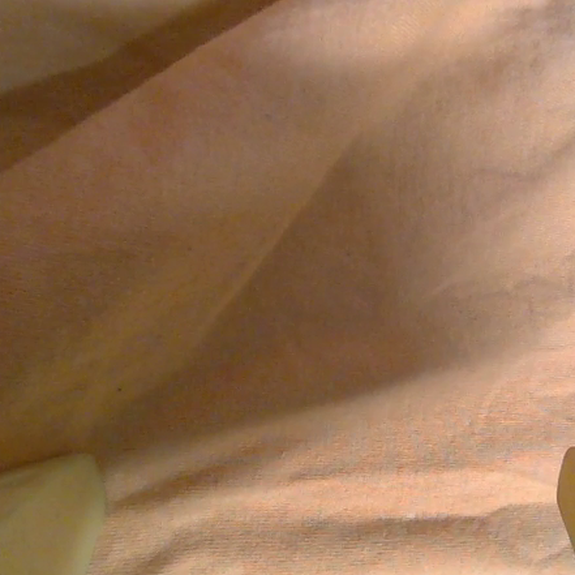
The TCP reaches the cloth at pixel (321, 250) after a tool-frame translation of 0.1 centimetres to the left, 3.2 centimetres up and 3.0 centimetres forward.
